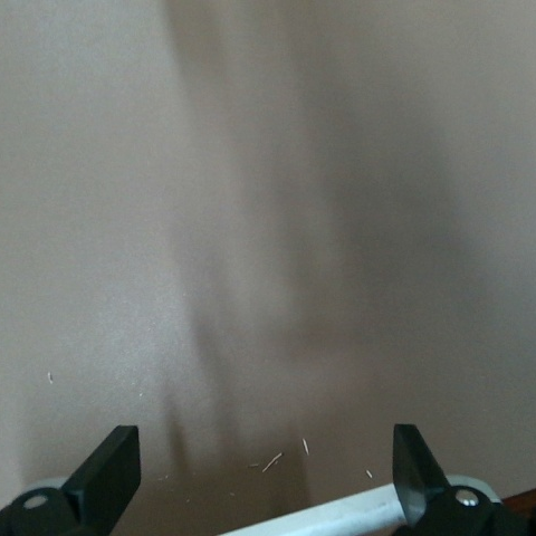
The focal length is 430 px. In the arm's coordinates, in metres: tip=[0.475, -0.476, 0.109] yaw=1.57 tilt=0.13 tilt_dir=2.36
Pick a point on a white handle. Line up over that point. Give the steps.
White handle: pixel (324, 516)
Where the gripper would land: (262, 369)
Error right in the image ≈ 0.019 m
Error up in the image ≈ -0.023 m
Image right, in the arm's axes = (cos(yaw), sin(yaw)) = (cos(1.57), sin(1.57)) = (0.001, 1.000)
Image up, in the arm's axes = (-sin(yaw), cos(yaw)) = (-1.000, 0.001)
Move = error right · image right + error up · image up = 0.019 · (0.001, 1.000) + (-0.023) · (-1.000, 0.001) = (0.023, 0.019) m
Target = tip + move = (0.475, -0.476) + (0.023, 0.019) = (0.498, -0.457) m
Length of the move = √(0.023² + 0.019²) = 0.030 m
Lined up already (within 0.02 m)? 0.030 ≥ 0.02, so no
